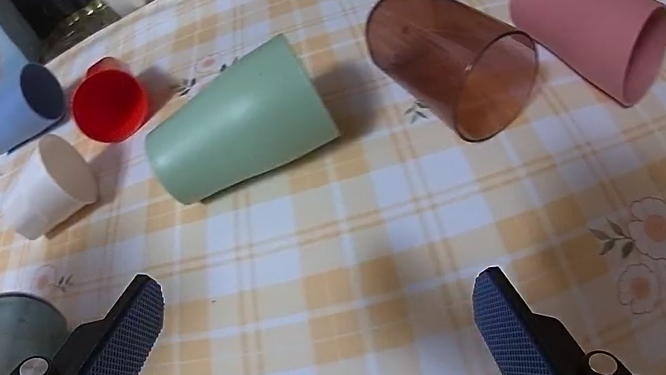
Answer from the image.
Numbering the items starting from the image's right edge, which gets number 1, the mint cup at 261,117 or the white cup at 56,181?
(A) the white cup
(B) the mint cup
(B)
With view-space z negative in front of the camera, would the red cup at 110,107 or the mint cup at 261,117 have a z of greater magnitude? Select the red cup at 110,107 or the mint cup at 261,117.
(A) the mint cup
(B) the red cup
(B)
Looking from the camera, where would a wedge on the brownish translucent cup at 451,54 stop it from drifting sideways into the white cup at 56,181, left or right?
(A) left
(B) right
(A)
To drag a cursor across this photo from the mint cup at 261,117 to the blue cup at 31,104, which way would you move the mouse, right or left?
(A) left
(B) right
(A)
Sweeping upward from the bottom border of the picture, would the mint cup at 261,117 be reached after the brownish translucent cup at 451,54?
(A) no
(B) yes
(A)
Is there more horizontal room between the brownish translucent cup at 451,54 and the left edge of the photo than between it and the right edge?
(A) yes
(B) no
(A)
